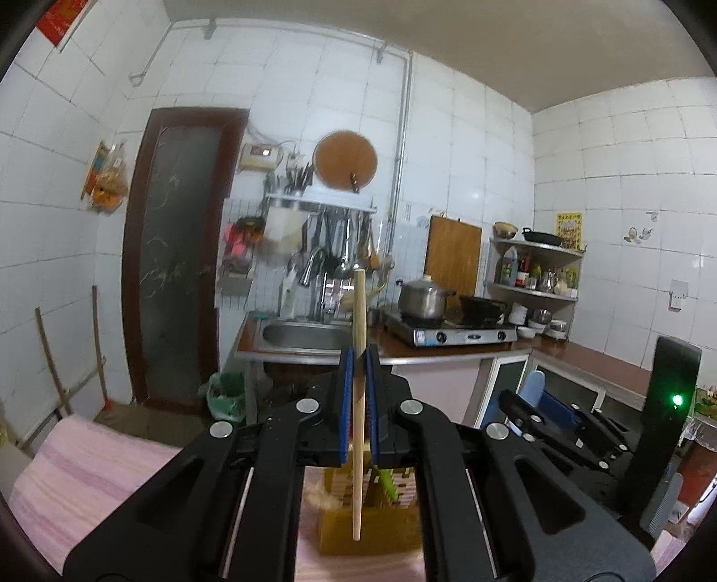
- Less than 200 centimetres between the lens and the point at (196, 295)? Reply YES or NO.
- YES
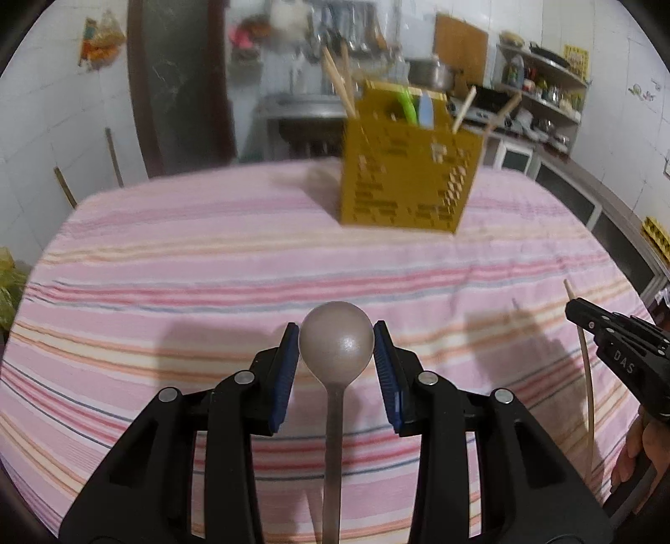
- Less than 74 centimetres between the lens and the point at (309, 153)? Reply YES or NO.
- NO
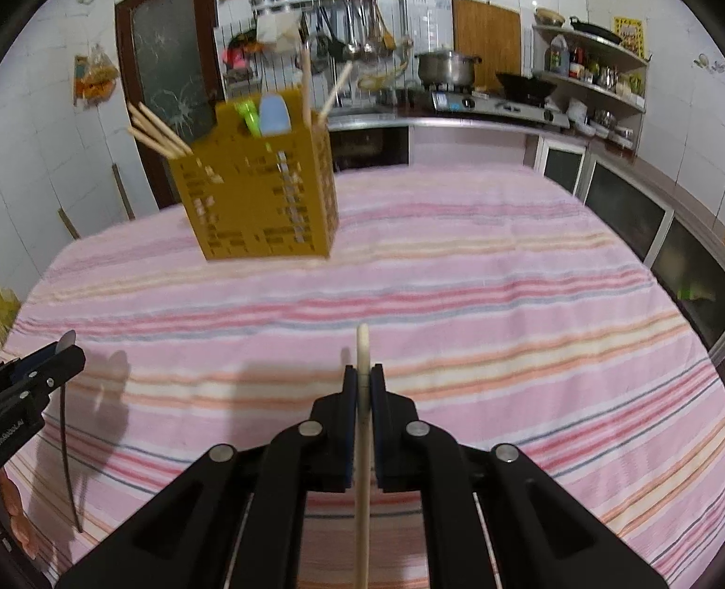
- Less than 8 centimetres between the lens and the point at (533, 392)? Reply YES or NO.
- NO
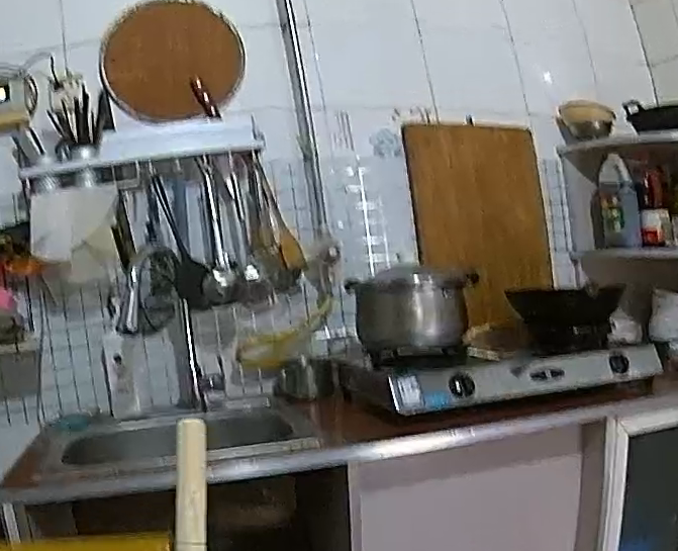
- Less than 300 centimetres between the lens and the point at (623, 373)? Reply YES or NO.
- YES
